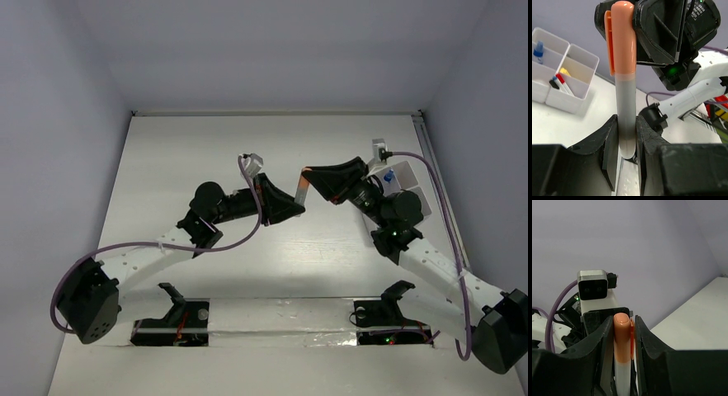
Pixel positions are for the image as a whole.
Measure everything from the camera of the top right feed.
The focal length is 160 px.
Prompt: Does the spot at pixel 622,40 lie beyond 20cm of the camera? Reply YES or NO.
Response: NO

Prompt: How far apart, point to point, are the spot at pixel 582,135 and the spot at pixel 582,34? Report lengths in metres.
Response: 0.420m

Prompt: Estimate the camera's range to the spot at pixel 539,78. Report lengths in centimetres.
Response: 43.5cm

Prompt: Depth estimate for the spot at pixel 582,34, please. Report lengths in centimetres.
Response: 65.3cm

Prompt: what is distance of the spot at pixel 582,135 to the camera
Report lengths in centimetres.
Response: 45.0cm

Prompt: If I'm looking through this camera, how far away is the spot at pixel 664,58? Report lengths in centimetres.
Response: 15.2cm

